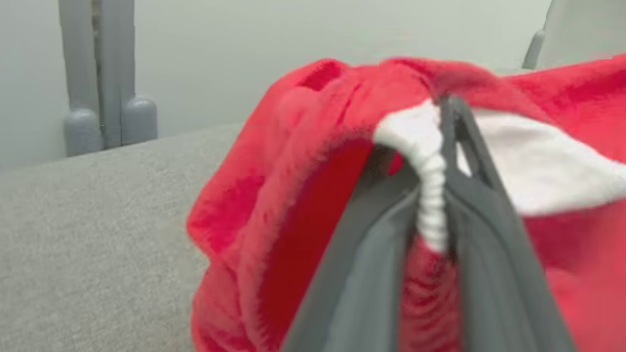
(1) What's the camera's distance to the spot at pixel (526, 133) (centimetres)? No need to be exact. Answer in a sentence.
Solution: The estimated depth of the spot at pixel (526, 133) from the camera is 12 centimetres.
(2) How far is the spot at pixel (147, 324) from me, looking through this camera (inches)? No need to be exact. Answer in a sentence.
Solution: Looking through the camera, the spot at pixel (147, 324) is about 12 inches away.
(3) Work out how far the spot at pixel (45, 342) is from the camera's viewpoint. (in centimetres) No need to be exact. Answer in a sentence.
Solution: The spot at pixel (45, 342) lies at roughly 30 centimetres from the camera.
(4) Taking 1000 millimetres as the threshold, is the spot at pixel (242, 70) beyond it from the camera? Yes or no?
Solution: No.
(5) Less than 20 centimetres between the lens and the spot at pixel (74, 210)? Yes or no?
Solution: No.
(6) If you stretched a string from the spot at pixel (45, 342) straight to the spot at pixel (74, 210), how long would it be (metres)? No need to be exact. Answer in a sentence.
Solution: In the real scene, the spot at pixel (45, 342) and the spot at pixel (74, 210) are separated by 0.10 metres, point to point.
